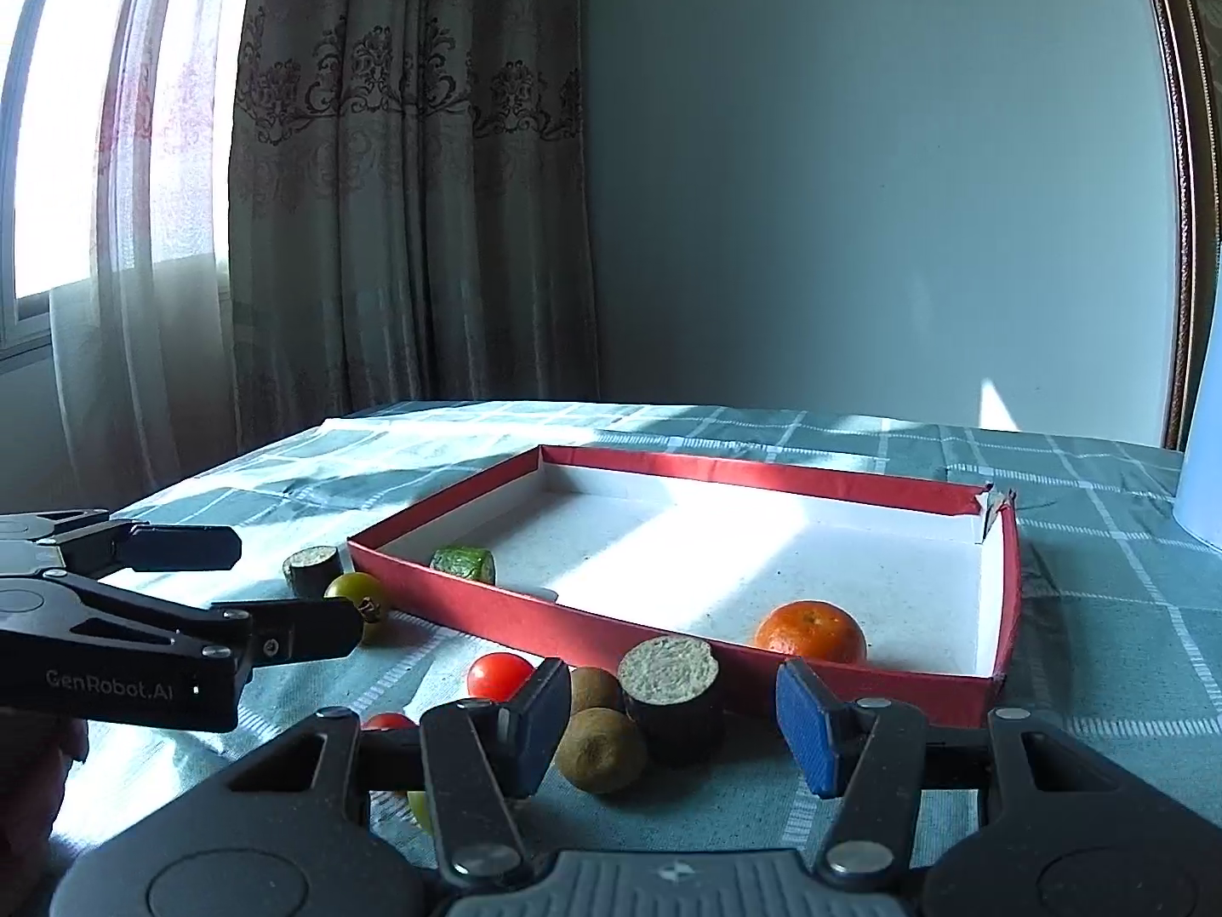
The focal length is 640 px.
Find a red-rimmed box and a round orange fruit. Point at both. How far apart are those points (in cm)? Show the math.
Red-rimmed box: pixel (617, 549), depth ~ 36.3 cm
Round orange fruit: pixel (815, 630), depth ~ 22.4 cm
Gap across the image ~ 8.6 cm
Depth gap = 36.3 - 22.4 = 13.9 cm
Straight-line distance = sqrt(gap across the image**2 + depth gap**2) = sqrt(8.6**2 + 13.9**2) = 16.3 cm
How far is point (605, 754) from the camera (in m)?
0.188
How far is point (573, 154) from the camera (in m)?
1.295
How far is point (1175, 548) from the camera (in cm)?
33.3
